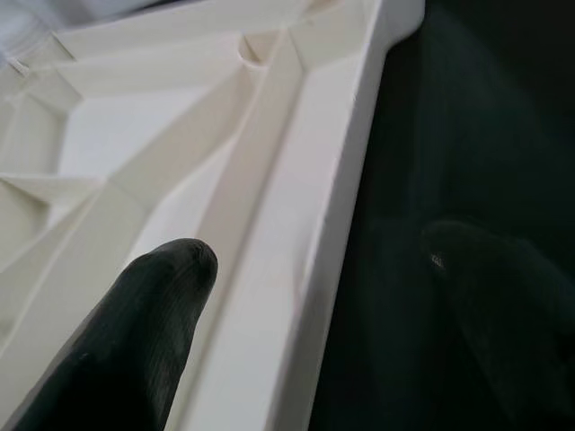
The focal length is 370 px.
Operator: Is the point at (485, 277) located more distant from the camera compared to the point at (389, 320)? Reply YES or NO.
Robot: NO.
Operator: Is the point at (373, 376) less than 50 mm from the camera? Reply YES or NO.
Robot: NO.
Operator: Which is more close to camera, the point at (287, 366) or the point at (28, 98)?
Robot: The point at (287, 366).
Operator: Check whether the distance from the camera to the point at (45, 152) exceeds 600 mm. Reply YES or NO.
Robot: NO.
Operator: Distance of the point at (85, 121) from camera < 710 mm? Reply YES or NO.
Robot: YES.
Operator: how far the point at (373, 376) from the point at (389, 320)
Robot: About 20 mm.
